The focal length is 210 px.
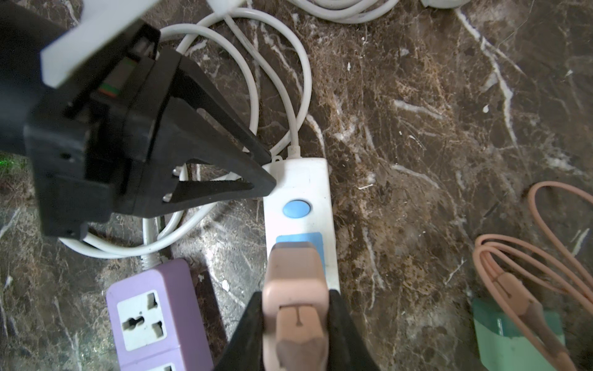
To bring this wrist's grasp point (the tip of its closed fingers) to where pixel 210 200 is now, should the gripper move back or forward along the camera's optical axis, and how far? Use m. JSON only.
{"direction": "forward", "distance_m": 0.040}

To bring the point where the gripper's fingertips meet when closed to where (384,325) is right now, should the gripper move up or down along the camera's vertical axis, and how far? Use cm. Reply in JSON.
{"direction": "down", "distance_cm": 5.7}

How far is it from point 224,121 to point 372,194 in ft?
0.42

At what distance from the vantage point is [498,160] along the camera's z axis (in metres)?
0.17

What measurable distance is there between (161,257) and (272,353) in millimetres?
172

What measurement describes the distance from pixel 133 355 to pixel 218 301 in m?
0.06

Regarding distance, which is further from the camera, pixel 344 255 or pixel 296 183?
pixel 344 255

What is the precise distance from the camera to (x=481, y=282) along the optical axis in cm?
16.5

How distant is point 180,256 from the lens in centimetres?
18.7

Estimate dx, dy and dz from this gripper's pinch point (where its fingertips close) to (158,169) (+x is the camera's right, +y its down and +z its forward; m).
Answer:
(-0.064, -0.057, 0.003)

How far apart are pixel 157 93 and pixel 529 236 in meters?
0.27

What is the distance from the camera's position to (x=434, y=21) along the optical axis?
0.19 meters

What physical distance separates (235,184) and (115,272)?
155 millimetres

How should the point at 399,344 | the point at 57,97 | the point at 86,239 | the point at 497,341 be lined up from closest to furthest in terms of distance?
the point at 57,97 < the point at 497,341 < the point at 399,344 < the point at 86,239

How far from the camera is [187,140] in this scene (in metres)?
0.09

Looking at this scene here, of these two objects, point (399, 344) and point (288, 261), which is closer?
point (288, 261)

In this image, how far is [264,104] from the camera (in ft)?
0.64

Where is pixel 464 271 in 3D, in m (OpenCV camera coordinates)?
(0.135, 0.066, 0.166)

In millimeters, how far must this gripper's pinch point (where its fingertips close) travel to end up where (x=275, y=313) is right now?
20

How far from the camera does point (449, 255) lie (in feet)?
0.55

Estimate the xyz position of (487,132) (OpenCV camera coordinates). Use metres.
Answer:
(0.161, -0.040, 0.175)

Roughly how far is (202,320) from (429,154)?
236 millimetres

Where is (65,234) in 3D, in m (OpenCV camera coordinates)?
(-0.102, 0.021, 0.091)

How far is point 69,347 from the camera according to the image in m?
0.19

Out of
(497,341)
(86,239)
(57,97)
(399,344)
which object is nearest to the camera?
(57,97)

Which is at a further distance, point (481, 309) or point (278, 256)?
point (481, 309)

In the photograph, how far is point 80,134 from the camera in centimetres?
6.6
